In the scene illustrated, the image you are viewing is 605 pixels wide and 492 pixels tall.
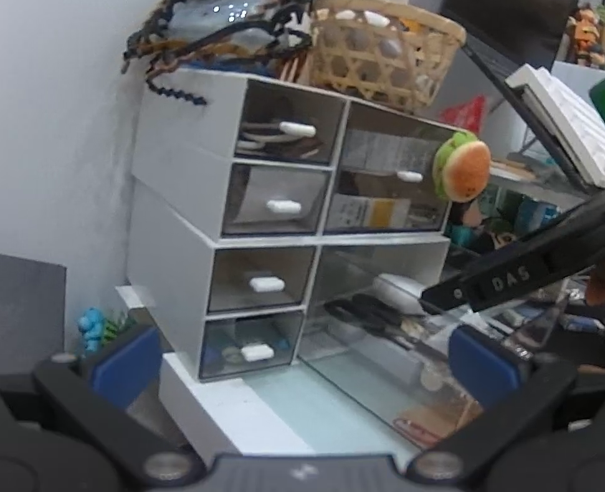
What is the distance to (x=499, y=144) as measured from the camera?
707 millimetres

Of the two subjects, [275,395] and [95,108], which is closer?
[275,395]

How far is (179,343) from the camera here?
0.963 ft

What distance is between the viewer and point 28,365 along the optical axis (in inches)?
9.67

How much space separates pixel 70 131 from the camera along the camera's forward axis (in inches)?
12.56

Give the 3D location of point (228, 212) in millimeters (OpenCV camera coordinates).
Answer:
(-41, -18, 251)

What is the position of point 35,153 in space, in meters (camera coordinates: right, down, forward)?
(-0.205, -0.069, 0.306)

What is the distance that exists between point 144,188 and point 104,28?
13.1 cm

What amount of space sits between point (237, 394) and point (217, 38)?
21.6 centimetres

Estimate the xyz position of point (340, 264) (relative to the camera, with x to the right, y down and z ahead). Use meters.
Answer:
(0.026, 0.013, 0.321)

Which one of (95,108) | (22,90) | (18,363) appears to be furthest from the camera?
(95,108)

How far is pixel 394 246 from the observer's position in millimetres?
355

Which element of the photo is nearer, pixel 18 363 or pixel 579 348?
pixel 18 363

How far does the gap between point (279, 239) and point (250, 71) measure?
0.106 meters

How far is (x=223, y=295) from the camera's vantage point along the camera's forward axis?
0.269 metres

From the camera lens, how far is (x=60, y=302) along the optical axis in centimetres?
27.7

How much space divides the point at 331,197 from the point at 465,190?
0.386 ft

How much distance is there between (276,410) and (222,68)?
0.206 m

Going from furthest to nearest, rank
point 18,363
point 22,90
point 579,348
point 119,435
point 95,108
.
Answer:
point 579,348, point 95,108, point 22,90, point 18,363, point 119,435

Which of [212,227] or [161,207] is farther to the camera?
[161,207]

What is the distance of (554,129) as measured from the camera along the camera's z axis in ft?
1.238

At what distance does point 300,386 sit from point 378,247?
118 millimetres

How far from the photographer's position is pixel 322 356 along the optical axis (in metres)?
0.338
